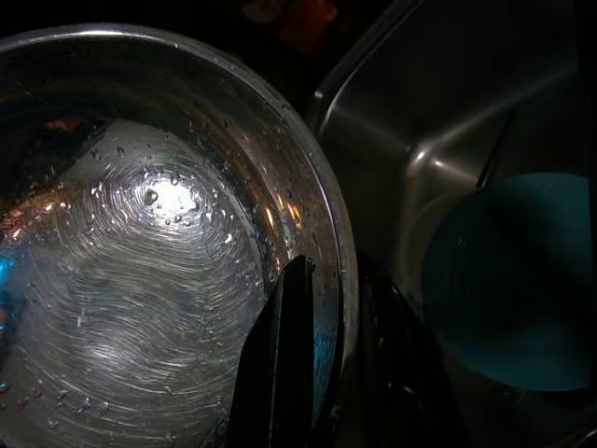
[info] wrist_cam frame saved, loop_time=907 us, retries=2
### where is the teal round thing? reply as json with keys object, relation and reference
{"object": "teal round thing", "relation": "in", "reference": "sink"}

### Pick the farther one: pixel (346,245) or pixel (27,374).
pixel (27,374)

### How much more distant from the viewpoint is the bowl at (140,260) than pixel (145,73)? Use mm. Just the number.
22

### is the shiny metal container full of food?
no, just some water drops

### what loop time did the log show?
907 us

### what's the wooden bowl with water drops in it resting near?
it's shiny metal, not wood, and it's by a sink

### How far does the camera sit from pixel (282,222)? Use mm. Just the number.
127

